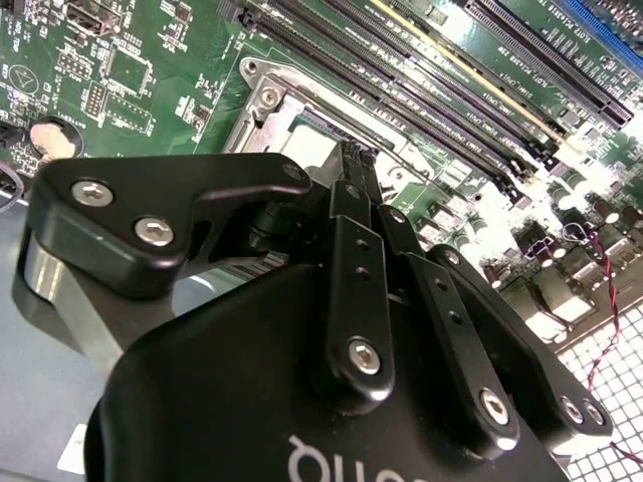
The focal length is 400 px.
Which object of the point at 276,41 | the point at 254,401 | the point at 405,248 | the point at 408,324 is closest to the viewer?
the point at 254,401

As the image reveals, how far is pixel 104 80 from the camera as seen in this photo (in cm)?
17.7

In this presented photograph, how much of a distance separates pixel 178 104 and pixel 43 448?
14.8 cm

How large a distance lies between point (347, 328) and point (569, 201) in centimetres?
17.5

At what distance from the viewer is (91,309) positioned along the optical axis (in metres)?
0.07

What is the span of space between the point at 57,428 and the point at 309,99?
167mm

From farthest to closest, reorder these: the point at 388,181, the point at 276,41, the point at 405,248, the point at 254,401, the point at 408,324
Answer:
the point at 388,181 → the point at 276,41 → the point at 405,248 → the point at 408,324 → the point at 254,401

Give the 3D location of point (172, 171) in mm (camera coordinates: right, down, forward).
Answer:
(-33, -16, 90)

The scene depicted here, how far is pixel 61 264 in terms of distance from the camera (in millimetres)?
72

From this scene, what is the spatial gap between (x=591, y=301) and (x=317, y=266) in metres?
0.19

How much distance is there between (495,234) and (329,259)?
0.16 meters

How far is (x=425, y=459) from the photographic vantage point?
65 mm

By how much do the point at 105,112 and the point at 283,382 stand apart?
0.17 meters

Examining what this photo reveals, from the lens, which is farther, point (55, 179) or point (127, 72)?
point (127, 72)

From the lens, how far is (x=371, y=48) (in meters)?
0.16

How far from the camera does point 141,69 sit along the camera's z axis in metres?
0.17

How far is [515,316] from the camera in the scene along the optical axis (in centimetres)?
11.4

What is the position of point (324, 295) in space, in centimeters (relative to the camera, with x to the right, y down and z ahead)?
(0.1, 1.1, 8.1)

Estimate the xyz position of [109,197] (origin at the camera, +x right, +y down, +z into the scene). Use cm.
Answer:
(-4.0, -0.8, 7.5)

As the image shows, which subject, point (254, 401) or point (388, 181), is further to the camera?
point (388, 181)

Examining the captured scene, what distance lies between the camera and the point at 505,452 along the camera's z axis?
0.07 metres

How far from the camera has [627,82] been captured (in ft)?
0.56

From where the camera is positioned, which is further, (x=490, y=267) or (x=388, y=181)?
(x=490, y=267)
